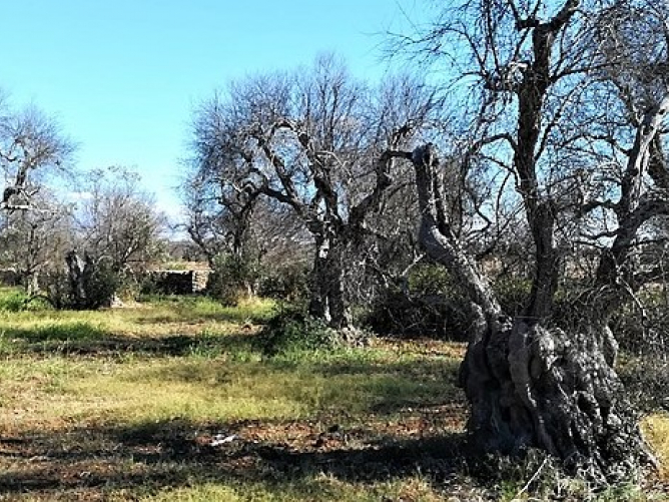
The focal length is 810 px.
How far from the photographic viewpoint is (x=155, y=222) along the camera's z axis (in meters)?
33.8

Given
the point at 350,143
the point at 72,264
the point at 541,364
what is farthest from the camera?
the point at 72,264

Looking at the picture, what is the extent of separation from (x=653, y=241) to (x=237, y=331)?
45.2ft

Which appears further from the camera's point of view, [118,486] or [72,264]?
[72,264]

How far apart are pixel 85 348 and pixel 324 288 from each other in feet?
16.4

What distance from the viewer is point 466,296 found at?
7.19 metres

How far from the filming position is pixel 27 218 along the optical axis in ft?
84.5

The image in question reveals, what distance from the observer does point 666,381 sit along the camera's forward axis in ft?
27.0

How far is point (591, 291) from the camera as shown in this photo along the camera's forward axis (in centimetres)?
699

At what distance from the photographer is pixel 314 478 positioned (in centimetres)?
675

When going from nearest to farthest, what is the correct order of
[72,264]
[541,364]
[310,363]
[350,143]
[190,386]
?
1. [541,364]
2. [190,386]
3. [310,363]
4. [350,143]
5. [72,264]

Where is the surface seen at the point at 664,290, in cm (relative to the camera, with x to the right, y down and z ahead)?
(296, 35, 714)

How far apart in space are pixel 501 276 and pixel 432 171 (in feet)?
5.45

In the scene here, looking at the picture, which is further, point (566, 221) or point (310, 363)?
point (310, 363)

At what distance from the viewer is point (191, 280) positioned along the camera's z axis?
3305 centimetres

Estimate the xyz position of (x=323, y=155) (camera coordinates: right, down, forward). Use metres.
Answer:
(-0.21, -1.90, 16.10)

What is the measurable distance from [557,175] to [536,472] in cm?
251

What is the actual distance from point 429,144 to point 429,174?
29 cm

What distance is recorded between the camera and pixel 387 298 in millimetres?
18965

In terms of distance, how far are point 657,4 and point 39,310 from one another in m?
21.6

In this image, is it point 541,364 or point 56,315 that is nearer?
point 541,364

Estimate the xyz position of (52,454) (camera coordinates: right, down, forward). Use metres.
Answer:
(-2.69, 1.94, 7.93)

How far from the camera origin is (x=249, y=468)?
719 centimetres
